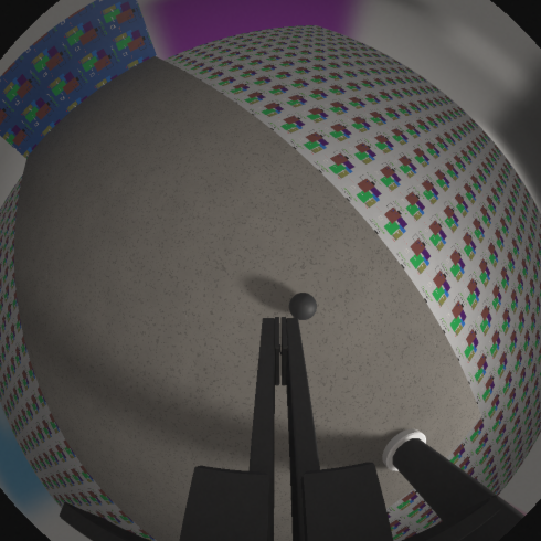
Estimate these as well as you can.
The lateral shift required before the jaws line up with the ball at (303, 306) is 1.3 inches to the right.
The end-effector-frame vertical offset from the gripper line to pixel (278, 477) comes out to 13.9 inches down.
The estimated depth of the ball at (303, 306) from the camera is 11.1 inches.
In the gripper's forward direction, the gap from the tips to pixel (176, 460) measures 1.3 inches.
